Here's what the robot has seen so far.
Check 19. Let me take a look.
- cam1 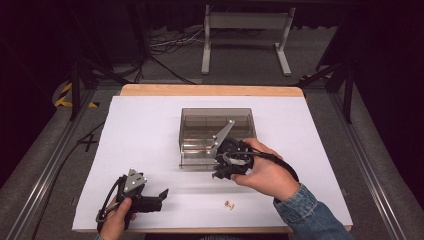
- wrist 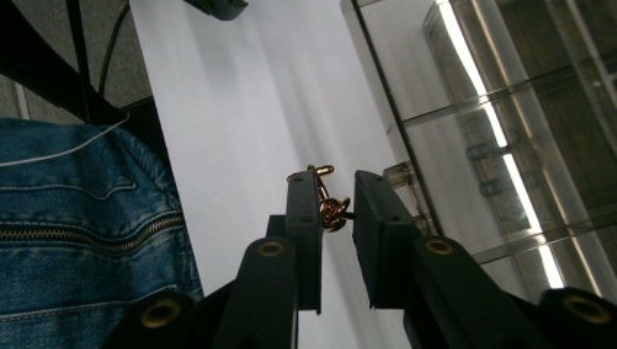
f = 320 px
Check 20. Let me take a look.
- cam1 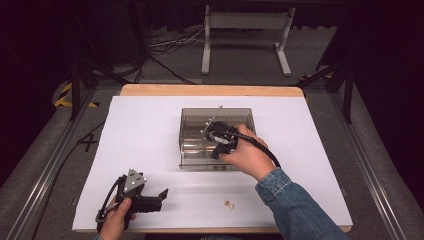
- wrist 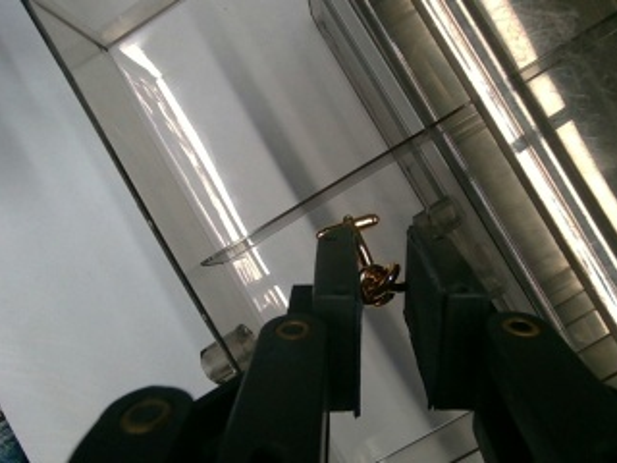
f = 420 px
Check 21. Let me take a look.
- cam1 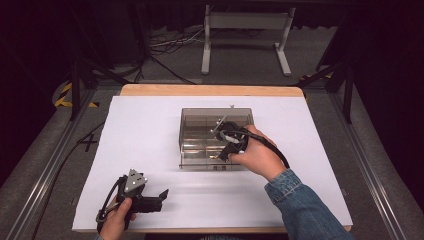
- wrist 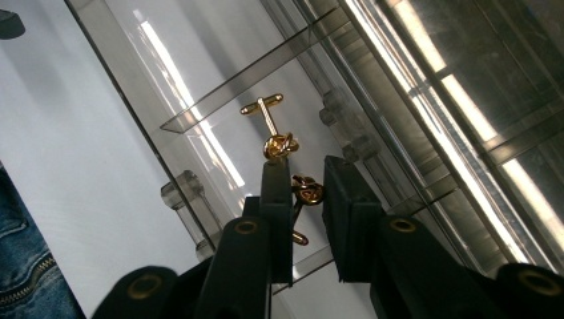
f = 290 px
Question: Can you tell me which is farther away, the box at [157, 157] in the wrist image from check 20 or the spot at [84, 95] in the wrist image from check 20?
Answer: The box at [157, 157] in the wrist image from check 20, I'd say.

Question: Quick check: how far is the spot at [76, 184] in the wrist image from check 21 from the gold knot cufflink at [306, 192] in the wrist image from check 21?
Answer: I'd say 18.0 cm.

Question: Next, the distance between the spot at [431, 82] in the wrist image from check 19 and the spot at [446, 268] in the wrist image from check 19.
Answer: About 20.5 cm apart.

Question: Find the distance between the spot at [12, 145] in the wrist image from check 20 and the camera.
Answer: Roughly 20.4 cm from the viewpoint.

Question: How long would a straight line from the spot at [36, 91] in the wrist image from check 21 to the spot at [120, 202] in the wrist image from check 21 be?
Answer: Close to 9.9 cm.

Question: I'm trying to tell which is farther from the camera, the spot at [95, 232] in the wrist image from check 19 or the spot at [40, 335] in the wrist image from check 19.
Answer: The spot at [95, 232] in the wrist image from check 19 is the farther one.

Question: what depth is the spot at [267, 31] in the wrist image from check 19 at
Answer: 24.6 cm or so.

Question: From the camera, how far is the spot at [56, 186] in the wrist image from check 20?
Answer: The depth is 20.2 cm.

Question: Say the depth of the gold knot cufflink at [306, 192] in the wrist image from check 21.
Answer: About 9.6 cm from the camera.

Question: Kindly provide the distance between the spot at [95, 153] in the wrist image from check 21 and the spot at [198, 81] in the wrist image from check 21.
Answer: That's roughly 8.7 cm.

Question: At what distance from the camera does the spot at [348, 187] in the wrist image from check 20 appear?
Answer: Its depth is about 18.7 cm.

